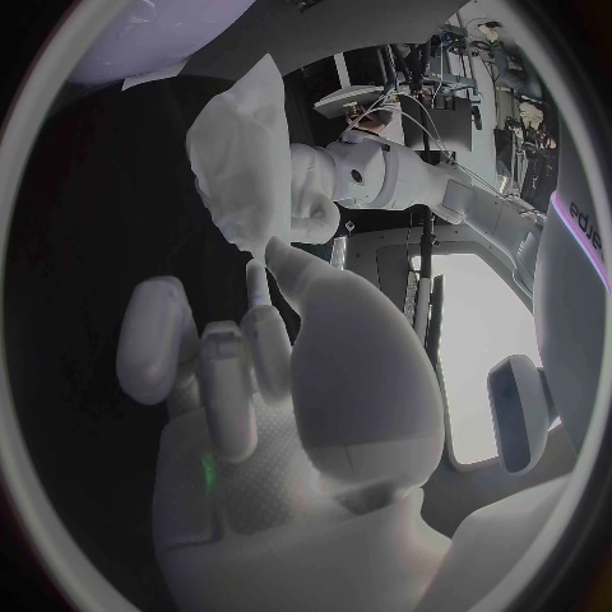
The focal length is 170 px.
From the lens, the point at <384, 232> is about 2.59 m away.
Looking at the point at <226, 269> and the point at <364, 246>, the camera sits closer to the point at <226, 269>.
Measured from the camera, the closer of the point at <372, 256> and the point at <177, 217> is the point at <177, 217>.
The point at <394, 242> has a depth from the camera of 2.33 m.
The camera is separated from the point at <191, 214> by 0.57 m.
